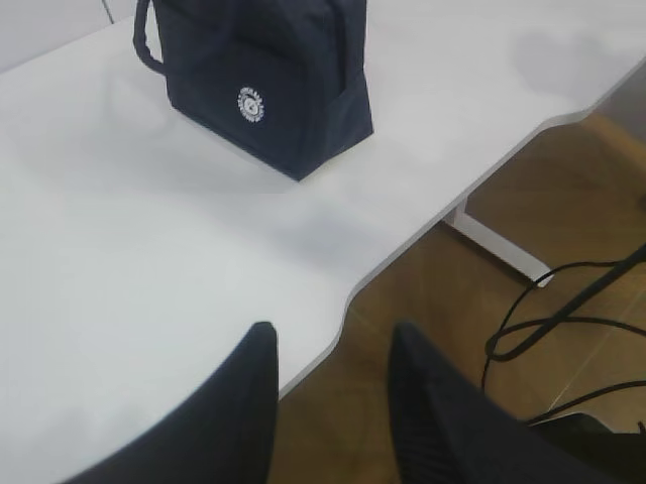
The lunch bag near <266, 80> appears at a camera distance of 44.8 cm.
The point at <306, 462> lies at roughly 102.4 cm from the camera.
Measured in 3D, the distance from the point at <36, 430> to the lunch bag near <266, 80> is 33.6 cm.
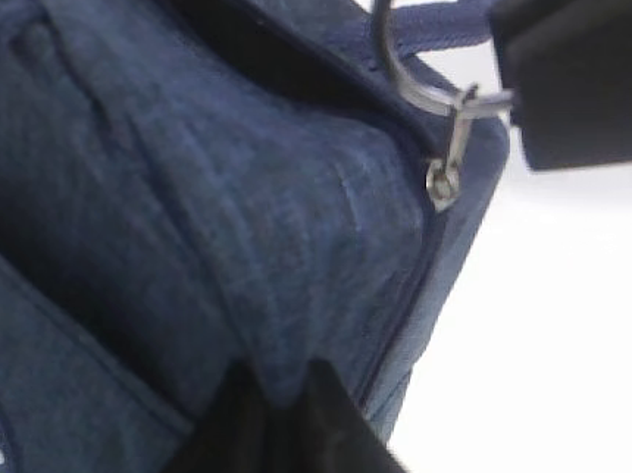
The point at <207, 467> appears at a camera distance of 8.4 cm.
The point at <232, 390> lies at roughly 10.3 cm from the camera.
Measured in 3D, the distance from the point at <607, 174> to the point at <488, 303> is 13.2 cm.
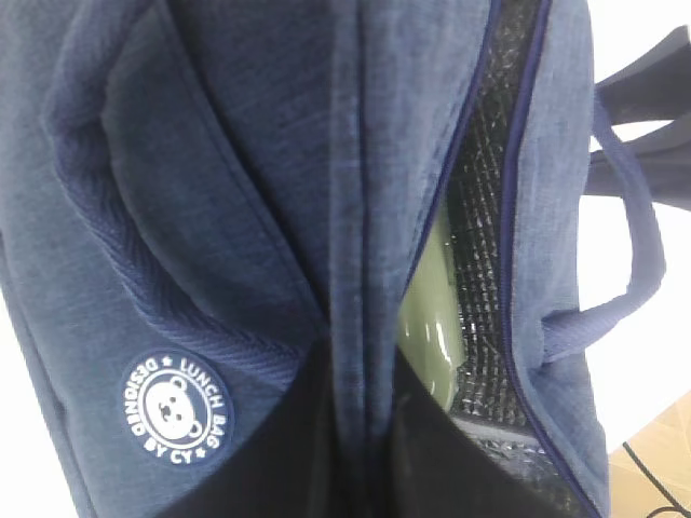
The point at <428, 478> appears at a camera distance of 6.9 cm.
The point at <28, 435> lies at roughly 24.1 cm from the camera.
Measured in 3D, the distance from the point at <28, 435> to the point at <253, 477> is 22.4 cm.
